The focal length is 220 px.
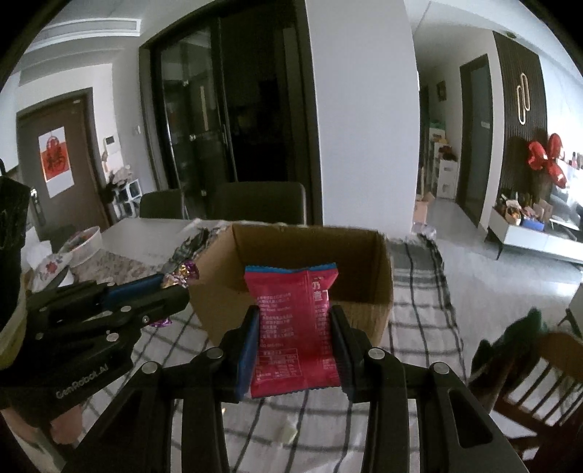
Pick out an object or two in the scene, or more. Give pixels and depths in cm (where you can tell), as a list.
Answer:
- red snack packet (291, 328): 10.4 cm
- candy (180, 272)
- open brown cardboard box (382, 277)
- wooden chair (560, 353)
- white bowl (85, 242)

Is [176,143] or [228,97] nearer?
[228,97]

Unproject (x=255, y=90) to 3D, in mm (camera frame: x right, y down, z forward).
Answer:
(-279, -1131, 1269)

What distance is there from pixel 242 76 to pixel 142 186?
1.432 m

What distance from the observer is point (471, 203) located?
7.387 feet

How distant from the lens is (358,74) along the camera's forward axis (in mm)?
915

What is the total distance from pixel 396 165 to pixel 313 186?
20.87 inches

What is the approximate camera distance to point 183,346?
0.321 meters

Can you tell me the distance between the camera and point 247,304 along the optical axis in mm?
216

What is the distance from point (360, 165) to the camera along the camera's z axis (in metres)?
1.206

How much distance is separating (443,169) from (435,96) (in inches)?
62.96

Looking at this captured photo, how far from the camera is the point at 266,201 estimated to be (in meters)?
0.737

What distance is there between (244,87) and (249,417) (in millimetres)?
1743

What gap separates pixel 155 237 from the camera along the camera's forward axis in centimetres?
71.6

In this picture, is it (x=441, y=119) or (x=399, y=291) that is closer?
(x=399, y=291)

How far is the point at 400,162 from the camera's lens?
1.123m

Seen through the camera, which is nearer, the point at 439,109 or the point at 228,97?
the point at 228,97

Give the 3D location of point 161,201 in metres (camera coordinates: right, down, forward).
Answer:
(-0.608, -0.226, 0.876)
